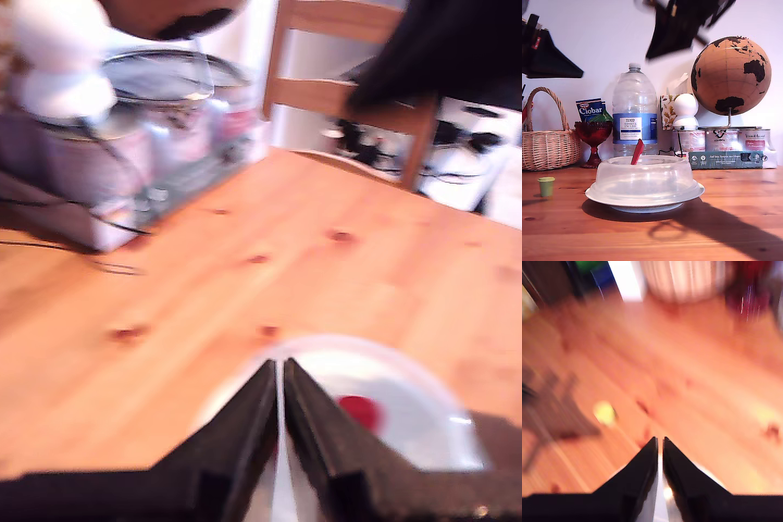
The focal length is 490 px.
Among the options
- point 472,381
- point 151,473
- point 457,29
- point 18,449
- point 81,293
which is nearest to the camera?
point 151,473

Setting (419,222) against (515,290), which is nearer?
(515,290)

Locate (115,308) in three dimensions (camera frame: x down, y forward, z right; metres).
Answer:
(0.044, 0.457, -0.134)

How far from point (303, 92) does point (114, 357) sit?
0.61m

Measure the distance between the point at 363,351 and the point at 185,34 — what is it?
0.37 m

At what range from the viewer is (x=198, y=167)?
1.954ft

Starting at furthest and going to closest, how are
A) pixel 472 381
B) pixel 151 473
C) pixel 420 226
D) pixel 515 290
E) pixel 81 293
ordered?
pixel 420 226 → pixel 515 290 → pixel 81 293 → pixel 472 381 → pixel 151 473

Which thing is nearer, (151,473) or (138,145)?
(151,473)

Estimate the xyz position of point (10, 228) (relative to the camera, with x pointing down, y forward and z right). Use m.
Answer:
(-0.036, 0.543, -0.273)

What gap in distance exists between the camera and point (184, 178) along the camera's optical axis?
582mm

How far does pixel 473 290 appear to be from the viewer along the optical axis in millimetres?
517

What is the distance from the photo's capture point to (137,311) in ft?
1.49

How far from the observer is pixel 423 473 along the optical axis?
0.06 metres

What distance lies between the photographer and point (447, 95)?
8.02 inches

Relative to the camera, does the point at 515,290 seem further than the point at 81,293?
Yes

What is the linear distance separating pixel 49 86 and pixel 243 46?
1.689ft

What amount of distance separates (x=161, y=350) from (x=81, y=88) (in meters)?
0.25

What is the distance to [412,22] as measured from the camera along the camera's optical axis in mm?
192

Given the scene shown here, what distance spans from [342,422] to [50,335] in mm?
386

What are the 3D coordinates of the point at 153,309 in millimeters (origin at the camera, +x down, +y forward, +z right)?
(45, 460, -101)

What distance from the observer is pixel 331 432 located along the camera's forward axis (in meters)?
0.09

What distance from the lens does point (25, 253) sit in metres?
0.51

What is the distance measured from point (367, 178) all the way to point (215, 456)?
0.66 meters
